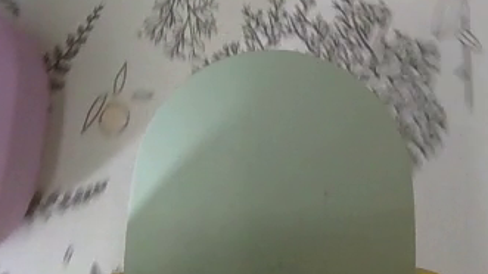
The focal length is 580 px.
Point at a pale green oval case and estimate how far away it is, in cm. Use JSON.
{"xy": [270, 257], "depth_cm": 7.6}
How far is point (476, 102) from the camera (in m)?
0.135
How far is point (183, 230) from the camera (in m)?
0.078
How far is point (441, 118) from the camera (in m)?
0.135
